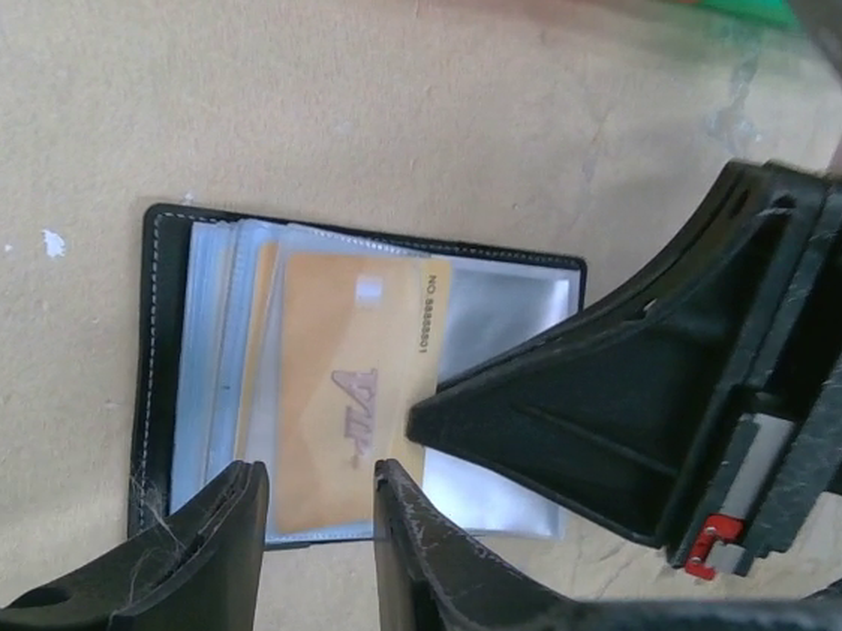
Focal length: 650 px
In the image, does the gripper appear to the left of the card holder near (x=171, y=218)?
A: No
B: Yes
A

So in this frame, is the gripper off to the right or the left of the gold-tan card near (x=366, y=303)?
A: right
B: left
B

Would moving the gripper ahead by 0.1 m leave its fingertips short of the card holder near (x=171, y=218)?
A: No
B: Yes
A

